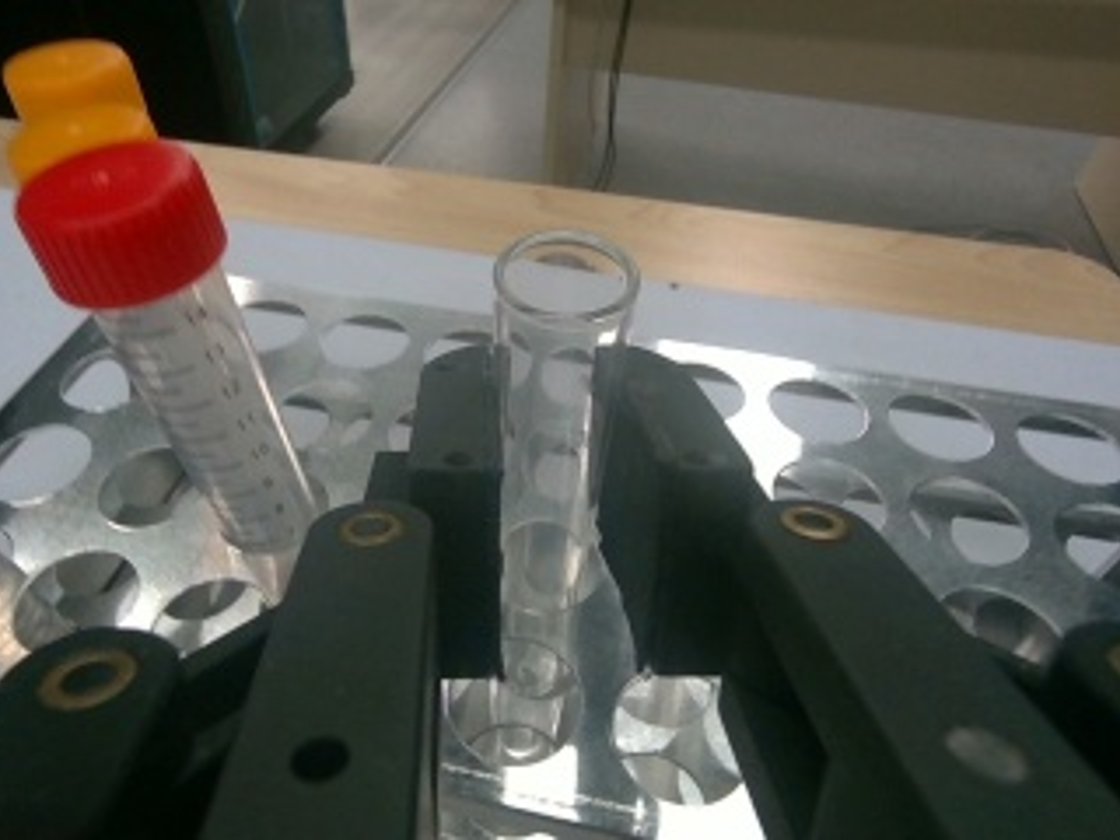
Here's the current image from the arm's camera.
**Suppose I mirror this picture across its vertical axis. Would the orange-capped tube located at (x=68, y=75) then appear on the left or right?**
right

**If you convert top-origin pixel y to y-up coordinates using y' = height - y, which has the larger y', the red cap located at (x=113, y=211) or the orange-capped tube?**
the orange-capped tube

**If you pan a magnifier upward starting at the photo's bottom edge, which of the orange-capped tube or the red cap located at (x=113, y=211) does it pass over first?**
the red cap

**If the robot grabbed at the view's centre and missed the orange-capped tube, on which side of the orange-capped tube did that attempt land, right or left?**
right

